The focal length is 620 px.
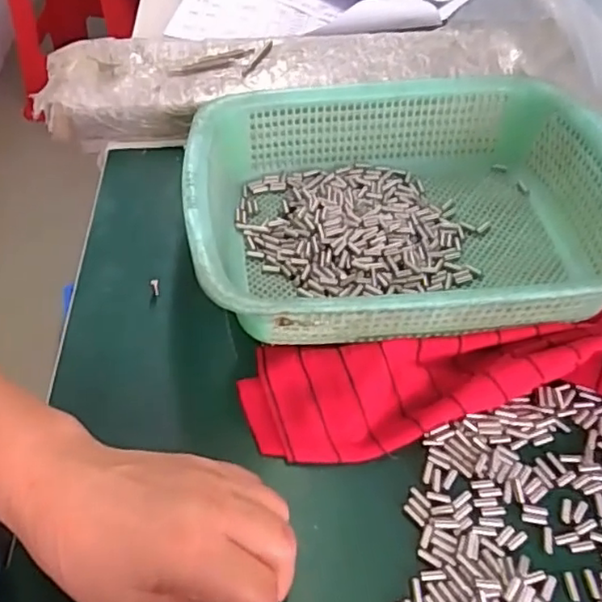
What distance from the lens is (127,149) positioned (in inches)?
20.85

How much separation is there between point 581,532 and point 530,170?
0.908ft

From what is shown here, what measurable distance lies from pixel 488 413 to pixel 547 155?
0.222 metres

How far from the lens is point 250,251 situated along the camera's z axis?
1.499ft

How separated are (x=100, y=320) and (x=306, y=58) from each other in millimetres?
313

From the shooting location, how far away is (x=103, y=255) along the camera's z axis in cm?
44.8

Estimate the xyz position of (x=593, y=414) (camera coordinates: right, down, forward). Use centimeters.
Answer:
(17.8, 6.8, 40.5)

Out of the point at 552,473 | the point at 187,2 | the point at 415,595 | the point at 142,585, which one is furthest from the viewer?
the point at 187,2

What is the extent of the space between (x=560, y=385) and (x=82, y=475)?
294 millimetres

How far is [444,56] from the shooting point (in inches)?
22.84

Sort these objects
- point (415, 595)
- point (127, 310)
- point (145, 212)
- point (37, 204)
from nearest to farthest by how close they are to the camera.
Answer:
point (415, 595) → point (127, 310) → point (145, 212) → point (37, 204)

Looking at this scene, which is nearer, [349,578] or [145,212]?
[349,578]

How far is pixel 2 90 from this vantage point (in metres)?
1.635

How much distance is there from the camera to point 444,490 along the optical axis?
371 millimetres

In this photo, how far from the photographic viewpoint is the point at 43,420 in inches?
12.29

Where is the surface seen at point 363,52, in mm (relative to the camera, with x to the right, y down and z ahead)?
(58, -233, 568)

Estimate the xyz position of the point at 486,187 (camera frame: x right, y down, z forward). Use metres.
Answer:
(0.149, -0.092, 0.507)

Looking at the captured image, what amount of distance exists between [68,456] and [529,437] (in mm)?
265

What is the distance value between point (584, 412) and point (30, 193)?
1.596 meters

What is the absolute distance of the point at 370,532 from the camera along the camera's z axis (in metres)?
0.356

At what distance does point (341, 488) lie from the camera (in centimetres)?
37.1

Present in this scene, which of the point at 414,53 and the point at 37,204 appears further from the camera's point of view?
the point at 37,204

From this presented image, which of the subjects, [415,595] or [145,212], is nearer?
[415,595]
